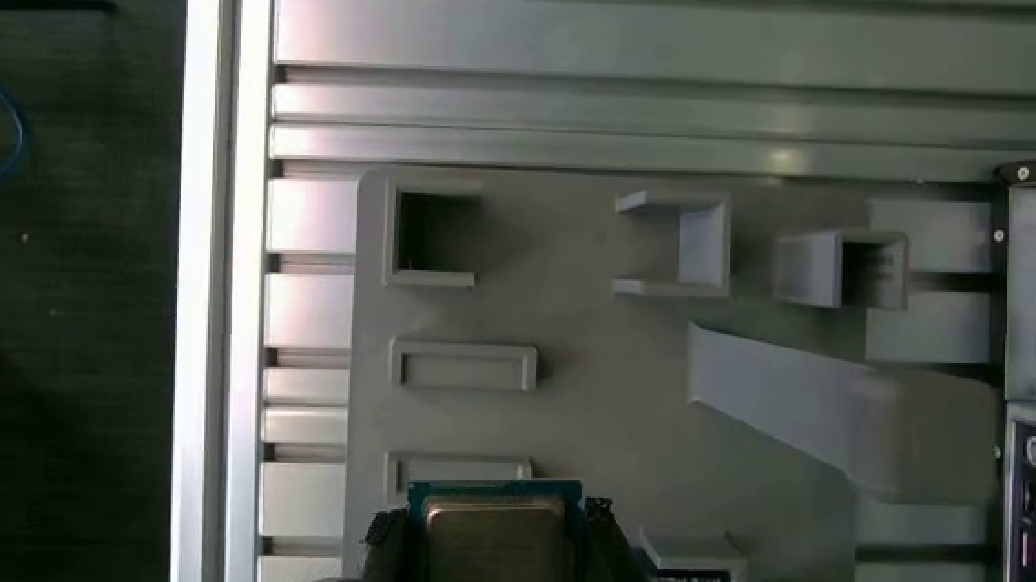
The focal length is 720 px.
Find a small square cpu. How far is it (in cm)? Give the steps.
Pixel: (498, 539)
Edge pixels: (420, 566), (573, 566)
Size in pixels = 573 - 420 = 153 px
Real size ≈ 3.1 cm
Depth = focal length · real size / size in pixels = 720 · 3.1 / 153 = 14.6 cm
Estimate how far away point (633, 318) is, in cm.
30.2
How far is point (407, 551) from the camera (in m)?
0.15
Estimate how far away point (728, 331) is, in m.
0.30
